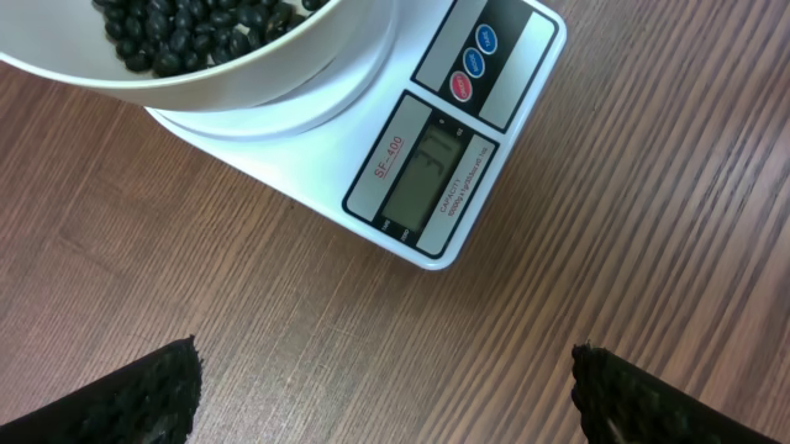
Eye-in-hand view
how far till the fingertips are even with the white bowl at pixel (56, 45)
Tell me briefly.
3.5 inches ahead.

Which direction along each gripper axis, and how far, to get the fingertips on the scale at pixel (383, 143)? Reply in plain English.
0.2 inches to the left, 0.8 inches up and 4.8 inches forward from the fingertips.

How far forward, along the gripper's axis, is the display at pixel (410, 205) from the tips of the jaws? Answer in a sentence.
That'd be 4.3 inches.

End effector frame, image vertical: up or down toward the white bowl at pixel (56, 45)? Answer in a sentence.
Shift up, then it points at the white bowl at pixel (56, 45).

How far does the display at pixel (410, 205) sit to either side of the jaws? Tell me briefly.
Estimate: 0.3 inches to the right.

